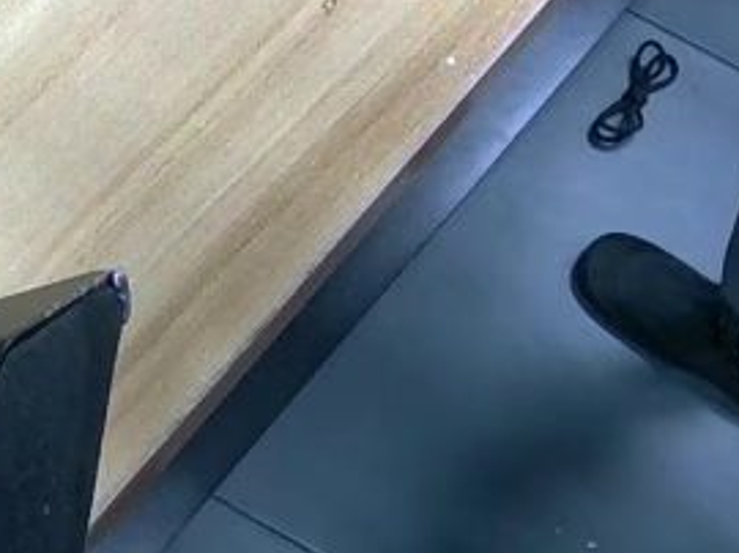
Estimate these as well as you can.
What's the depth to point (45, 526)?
8.5 cm or so.

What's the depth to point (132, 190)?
16.8 cm or so.

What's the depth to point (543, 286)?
77.8 cm or so.

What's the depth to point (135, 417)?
16.1 cm or so.

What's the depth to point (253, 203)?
17.0 cm or so.

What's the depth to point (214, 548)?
71.6 cm or so.

